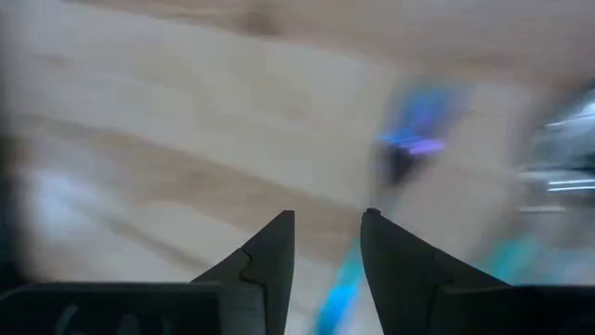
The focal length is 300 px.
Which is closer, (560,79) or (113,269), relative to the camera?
(560,79)

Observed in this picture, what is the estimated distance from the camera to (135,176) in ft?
0.832

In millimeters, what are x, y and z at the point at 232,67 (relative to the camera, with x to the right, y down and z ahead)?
(-42, -65, 191)

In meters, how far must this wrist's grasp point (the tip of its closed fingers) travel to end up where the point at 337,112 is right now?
0.083

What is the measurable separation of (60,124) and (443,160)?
318mm

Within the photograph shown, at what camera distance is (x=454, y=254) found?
0.556ft

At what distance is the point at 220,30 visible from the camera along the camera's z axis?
7.37 inches

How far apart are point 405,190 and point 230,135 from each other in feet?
0.388

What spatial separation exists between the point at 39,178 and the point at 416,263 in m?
0.384

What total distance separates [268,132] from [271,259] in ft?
0.438

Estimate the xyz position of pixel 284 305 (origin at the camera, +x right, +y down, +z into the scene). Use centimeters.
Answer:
(-0.4, 3.7, 8.1)

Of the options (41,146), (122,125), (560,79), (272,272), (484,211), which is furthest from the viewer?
(41,146)

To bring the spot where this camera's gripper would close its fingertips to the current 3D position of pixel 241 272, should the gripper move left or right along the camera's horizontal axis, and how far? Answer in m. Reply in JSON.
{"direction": "left", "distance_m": 0.023}

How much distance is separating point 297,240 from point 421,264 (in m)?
0.148

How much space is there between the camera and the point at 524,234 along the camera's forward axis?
15.2 centimetres

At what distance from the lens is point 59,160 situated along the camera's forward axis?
0.949ft

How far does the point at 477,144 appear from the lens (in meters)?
0.150

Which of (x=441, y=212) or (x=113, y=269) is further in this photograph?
(x=113, y=269)

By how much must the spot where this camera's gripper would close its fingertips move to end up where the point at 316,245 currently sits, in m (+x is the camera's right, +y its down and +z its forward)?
(0.001, 0.032, 0.094)

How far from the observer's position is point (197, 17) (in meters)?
0.191

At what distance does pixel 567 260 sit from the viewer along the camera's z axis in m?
0.147

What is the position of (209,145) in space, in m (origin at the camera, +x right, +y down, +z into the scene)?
(-0.064, -0.017, 0.215)

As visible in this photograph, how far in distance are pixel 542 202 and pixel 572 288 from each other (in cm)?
14.0

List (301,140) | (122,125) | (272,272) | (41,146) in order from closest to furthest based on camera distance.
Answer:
1. (272,272)
2. (301,140)
3. (122,125)
4. (41,146)

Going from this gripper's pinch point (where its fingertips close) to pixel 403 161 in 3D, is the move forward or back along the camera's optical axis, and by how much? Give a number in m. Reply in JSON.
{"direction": "forward", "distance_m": 0.057}

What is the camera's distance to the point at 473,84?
0.472 ft

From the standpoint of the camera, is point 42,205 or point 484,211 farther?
point 42,205
